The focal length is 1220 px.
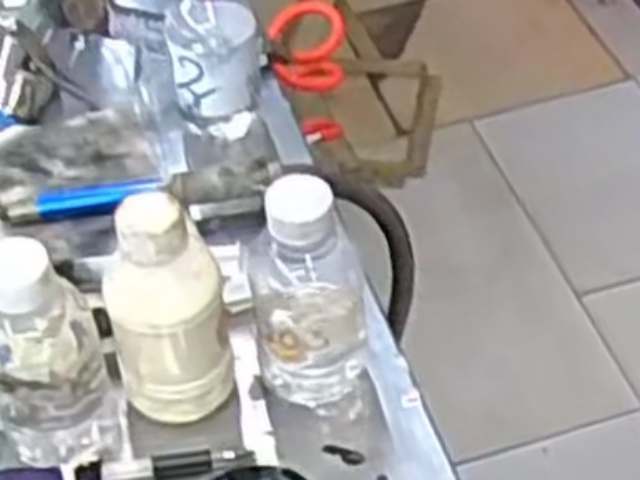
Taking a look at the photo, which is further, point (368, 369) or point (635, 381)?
point (635, 381)

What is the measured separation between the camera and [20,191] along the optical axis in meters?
0.753

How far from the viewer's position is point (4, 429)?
63.6 centimetres

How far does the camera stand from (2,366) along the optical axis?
0.568 metres

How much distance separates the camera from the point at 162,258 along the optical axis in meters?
0.573

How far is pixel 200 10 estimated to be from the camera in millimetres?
754

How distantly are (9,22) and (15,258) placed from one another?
0.289 m

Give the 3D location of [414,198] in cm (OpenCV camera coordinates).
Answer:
(15.0, -6.6, 191.8)

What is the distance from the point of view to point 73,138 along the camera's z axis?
782 mm

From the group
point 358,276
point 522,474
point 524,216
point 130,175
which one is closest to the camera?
point 358,276

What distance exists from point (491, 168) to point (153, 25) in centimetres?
124.7

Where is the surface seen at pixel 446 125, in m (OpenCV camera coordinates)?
(0.212, -0.192, 2.030)

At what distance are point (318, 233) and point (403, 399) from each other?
13.0 centimetres

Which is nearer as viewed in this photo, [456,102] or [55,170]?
[55,170]

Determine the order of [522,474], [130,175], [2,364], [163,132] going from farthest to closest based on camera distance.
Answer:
[522,474] > [163,132] > [130,175] > [2,364]

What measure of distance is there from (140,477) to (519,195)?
148.0cm

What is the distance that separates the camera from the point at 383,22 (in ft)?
7.419

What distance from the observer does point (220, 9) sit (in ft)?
2.565

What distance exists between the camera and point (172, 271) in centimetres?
58.3

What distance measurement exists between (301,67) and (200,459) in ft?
1.214

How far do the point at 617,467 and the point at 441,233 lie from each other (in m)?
0.509

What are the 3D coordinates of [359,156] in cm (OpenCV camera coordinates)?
(6.3, -13.1, 191.6)

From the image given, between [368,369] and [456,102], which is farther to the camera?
[456,102]
